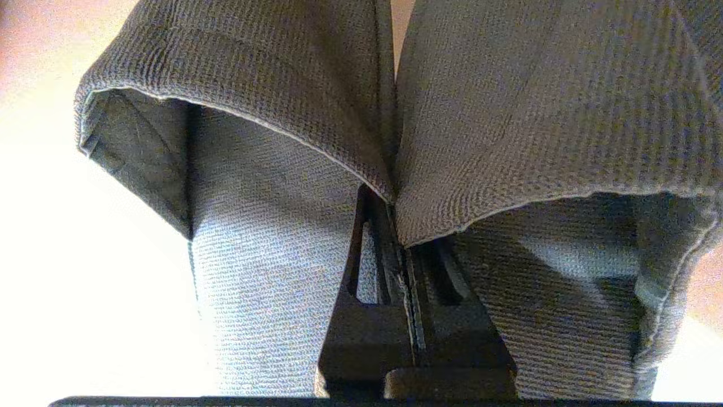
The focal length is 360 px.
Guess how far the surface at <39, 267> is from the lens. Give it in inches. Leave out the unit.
16.0

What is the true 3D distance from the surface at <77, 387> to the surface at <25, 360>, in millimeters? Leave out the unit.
101

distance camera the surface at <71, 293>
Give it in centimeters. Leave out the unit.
38.0

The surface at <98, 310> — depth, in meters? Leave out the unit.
0.362

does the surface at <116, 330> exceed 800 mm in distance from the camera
no

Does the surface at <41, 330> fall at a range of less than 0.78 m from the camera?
yes

